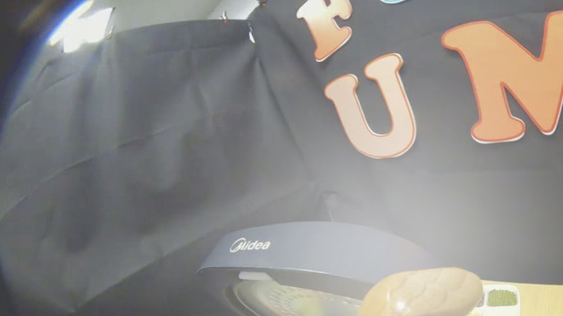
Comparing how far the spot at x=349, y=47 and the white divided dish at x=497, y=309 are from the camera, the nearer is the white divided dish at x=497, y=309.
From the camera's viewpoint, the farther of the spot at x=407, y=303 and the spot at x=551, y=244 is the spot at x=551, y=244.
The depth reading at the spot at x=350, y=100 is 75 centimetres.
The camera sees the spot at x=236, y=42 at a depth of 108 centimetres.
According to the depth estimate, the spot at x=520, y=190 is 38 centimetres from the camera.
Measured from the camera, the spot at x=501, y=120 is 39 centimetres away.
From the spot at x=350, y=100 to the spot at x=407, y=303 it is 75 centimetres.
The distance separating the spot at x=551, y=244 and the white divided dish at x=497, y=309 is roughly 22 centimetres.
